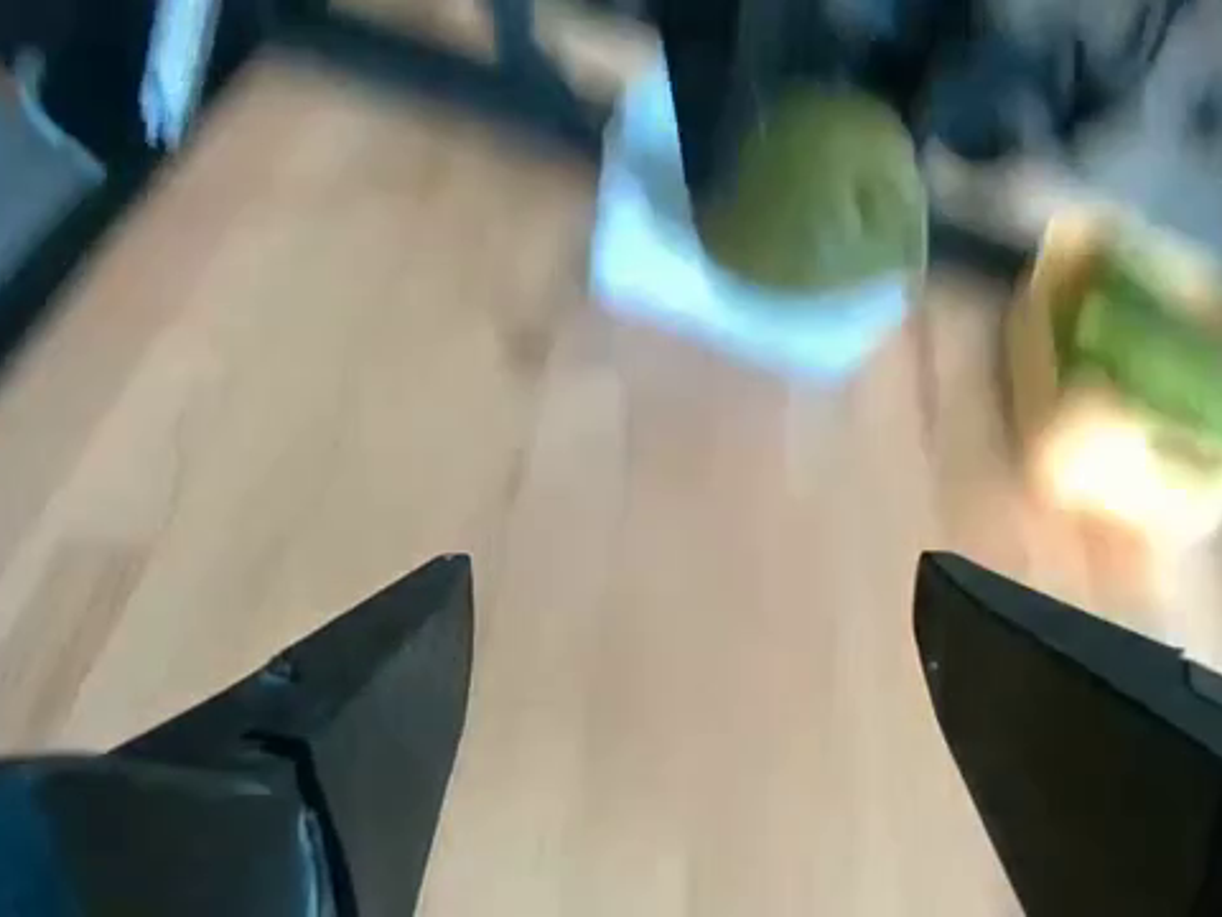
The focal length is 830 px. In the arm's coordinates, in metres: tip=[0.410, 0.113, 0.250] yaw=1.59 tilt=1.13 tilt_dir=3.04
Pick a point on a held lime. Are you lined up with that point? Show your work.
Held lime: at (813, 189)
Spot straight below the gripper: below the image
Gap right in the image ≈ 0.039 m
Gap up in the image ≈ 0.128 m
Image right, in the arm's axes = (cos(yaw), sin(yaw)) = (cos(1.59), sin(1.59)) = (-0.019, 1.000)
Image up, in the arm's axes = (-sin(yaw), cos(yaw)) = (-1.000, -0.019)
Move = gap right · image right + gap up · image up = 0.039 · (-0.019, 1.000) + 0.128 · (-1.000, -0.019) = (-0.129, 0.037) m
Goal = tip + move = (0.410, 0.113) + (-0.129, 0.037) = (0.281, 0.150) m
Length of the move = √((-0.129)² + 0.037²) = 0.134 m
Lined up (within 0.02 m)? 0.134 ≥ 0.02, so no
